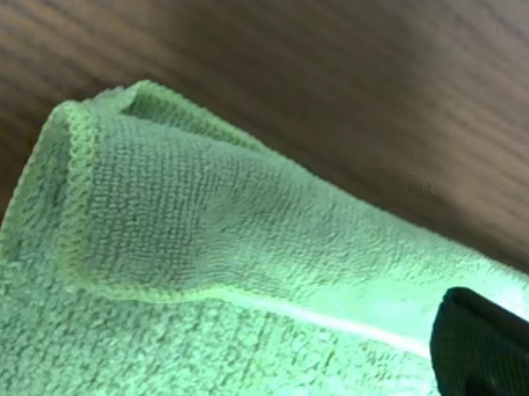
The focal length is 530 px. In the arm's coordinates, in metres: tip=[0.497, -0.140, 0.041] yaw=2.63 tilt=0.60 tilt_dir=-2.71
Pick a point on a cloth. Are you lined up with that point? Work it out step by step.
Cloth: at (202, 289)
Where the gripper would land if lowered vertically: (135, 273)
Error right in the picture ≈ 0.018 m
Error up in the picture ≈ -0.006 m
Picture right, in the arm's axes = (cos(yaw), sin(yaw)) = (cos(2.63), sin(2.63)) = (-0.872, 0.490)
Picture up, in the arm's axes = (-sin(yaw), cos(yaw)) = (-0.490, -0.872)
Move = error right · picture right + error up · picture up = 0.018 · (-0.872, 0.490) + (-0.006) · (-0.490, -0.872) = (-0.013, 0.014) m
Target = tip + move = (0.497, -0.140) + (-0.013, 0.014) = (0.484, -0.126) m
Distance to move = √((-0.013)² + 0.014²) = 0.019 m
Lined up (within 0.02 m)? 0.019 < 0.02, so yes
